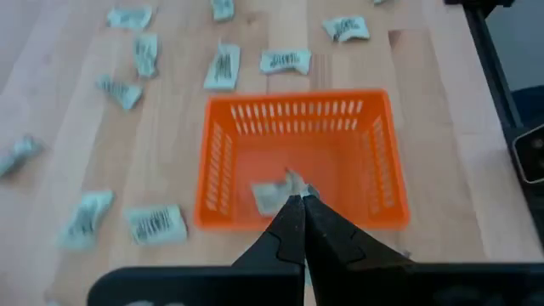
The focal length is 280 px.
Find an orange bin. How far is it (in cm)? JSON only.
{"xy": [320, 134], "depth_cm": 27.6}
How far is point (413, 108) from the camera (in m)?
0.281
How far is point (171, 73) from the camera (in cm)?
32.6
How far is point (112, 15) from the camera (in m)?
0.371
